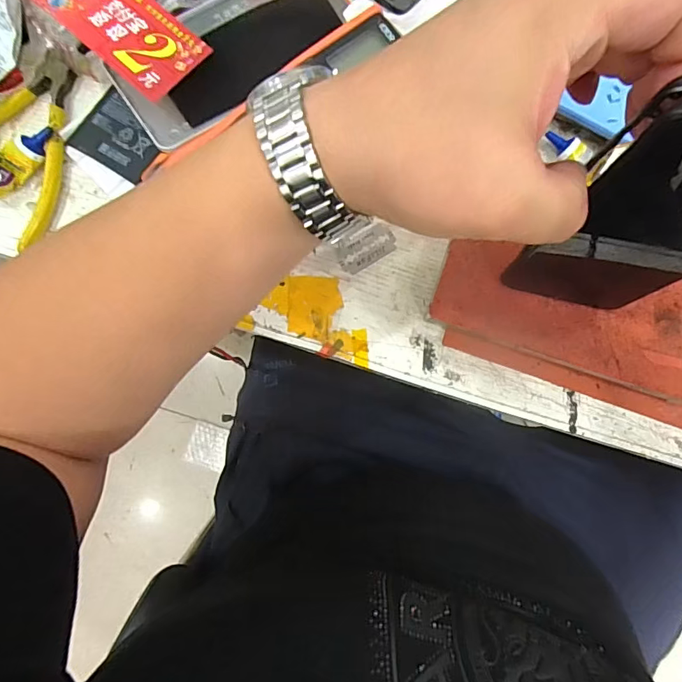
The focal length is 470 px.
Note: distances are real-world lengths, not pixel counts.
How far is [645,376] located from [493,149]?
0.686ft

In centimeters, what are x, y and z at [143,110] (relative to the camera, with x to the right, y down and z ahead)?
(-12.8, -15.1, 31.1)

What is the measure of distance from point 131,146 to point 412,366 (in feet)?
0.772

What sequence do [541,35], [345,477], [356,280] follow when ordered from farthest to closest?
[345,477], [356,280], [541,35]

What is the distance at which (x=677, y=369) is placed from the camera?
0.276 metres

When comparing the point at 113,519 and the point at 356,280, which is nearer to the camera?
the point at 356,280

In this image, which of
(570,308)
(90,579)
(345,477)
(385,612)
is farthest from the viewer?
(90,579)

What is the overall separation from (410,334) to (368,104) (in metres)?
0.183

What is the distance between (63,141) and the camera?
0.322 meters

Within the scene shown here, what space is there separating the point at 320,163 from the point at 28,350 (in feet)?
0.487

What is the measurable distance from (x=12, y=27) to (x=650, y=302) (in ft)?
1.475

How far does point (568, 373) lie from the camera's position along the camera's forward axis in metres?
0.306

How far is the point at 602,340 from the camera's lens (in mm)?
281

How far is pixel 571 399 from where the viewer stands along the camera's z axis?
0.309 m

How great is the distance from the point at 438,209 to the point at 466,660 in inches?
7.97

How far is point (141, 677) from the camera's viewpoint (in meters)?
0.276

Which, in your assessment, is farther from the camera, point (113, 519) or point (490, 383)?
point (113, 519)

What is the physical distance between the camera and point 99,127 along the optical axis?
321mm

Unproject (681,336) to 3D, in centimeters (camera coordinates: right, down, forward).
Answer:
(21.2, -0.3, 28.1)

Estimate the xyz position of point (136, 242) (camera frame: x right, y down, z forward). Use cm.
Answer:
(-8.1, -4.0, 19.1)

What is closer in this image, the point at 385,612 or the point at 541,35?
the point at 541,35

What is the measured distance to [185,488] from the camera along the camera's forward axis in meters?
1.076

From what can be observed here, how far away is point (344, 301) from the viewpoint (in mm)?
318
